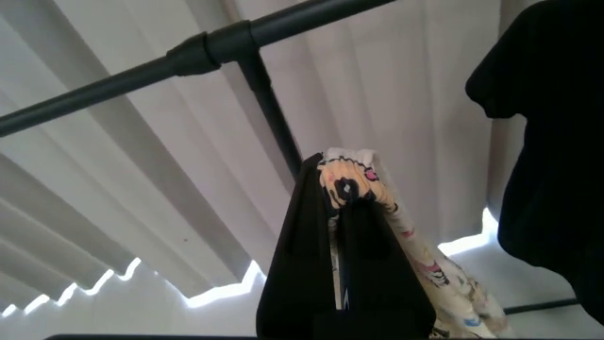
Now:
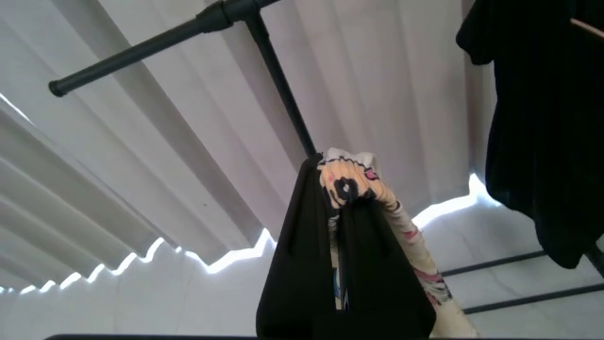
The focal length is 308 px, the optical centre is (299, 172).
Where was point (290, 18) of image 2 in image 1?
[294, 40]
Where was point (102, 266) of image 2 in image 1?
[74, 286]
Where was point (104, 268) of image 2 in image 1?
[77, 288]
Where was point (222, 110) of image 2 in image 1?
[210, 138]
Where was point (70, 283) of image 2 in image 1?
[36, 307]
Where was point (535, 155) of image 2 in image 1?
[584, 225]
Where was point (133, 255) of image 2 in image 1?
[110, 272]
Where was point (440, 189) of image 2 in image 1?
[448, 226]
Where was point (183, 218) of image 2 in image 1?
[164, 246]
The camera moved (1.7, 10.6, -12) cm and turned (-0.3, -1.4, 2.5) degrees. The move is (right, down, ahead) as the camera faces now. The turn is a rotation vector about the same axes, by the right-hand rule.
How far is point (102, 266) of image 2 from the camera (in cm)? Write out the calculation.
Same point in image 1: (74, 286)
Lens distortion: small
With the camera's turn undone = (74, 286) rotated by (0.3, 1.4, -2.5) degrees = (91, 292)
Disparity in y = 292 - 266 = 26 px
Pixels from centre = 292 - 172 = 120 px
Depth = (focal length · move down - pixels from centre · move ahead) / disparity = (308 · 10.6 - 120 · (-12)) / 26 = (3264.8 - (-1440)) / 26 = 4704.8 / 26 = 181.0 cm
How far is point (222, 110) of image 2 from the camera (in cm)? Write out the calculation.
Same point in image 1: (210, 138)
Lens distortion: small
With the camera's turn undone = (210, 138) rotated by (0.3, 1.4, -2.5) degrees = (217, 140)
Disparity in y = 140 - 110 = 30 px
Pixels from centre = 140 - 172 = -32 px
Depth = (focal length · move down - pixels from centre · move ahead) / disparity = (308 · 10.6 - (-32) · (-12)) / 30 = (3264.8 - 384) / 30 = 2880.8 / 30 = 96.0 cm
